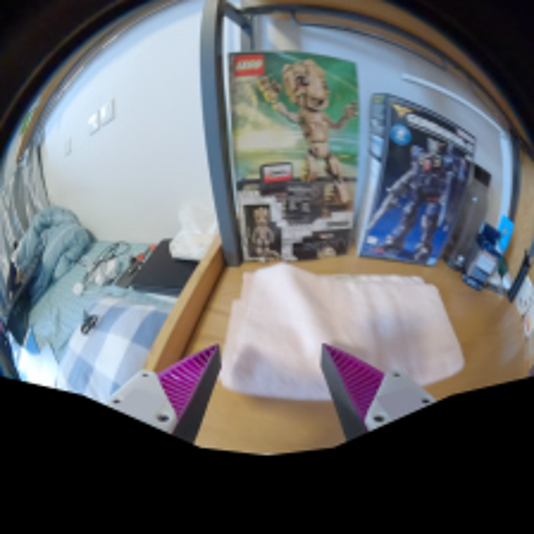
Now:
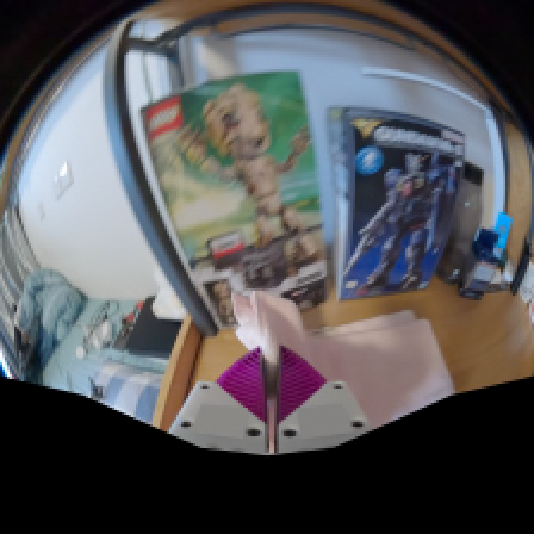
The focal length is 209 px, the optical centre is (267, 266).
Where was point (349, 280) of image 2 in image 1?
[371, 235]
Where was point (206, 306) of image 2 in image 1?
[240, 231]
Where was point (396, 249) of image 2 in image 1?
[414, 215]
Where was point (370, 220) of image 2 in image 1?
[396, 182]
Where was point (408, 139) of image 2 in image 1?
[431, 128]
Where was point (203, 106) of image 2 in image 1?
[283, 65]
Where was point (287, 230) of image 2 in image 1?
[329, 173]
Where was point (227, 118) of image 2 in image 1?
[300, 78]
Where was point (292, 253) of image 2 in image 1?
[329, 195]
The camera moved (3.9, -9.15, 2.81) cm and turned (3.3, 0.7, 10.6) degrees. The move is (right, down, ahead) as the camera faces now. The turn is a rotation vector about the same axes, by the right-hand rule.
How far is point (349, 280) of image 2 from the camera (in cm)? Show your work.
In image 1: (371, 235)
Lens distortion: too large to triangulate
Depth by eye ≈ 31.9 cm
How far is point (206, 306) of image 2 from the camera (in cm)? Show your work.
In image 1: (240, 231)
Lens distortion: small
Without the rotation = (240, 231) rotated by (-3.3, -0.7, -10.6) degrees = (233, 249)
Parallax in y = 249 − 306 = -57 px
Pixels from centre = 249 − 266 = -17 px
Depth = (focal length × move down − pixels from centre × move ahead) ÷ parallax = (209 × (-9.15) − (-17) × 2.81) ÷ (-57) = (-1912.35 − (-47.77)) ÷ (-57) = -1864.58 ÷ (-57) = 32.7 cm
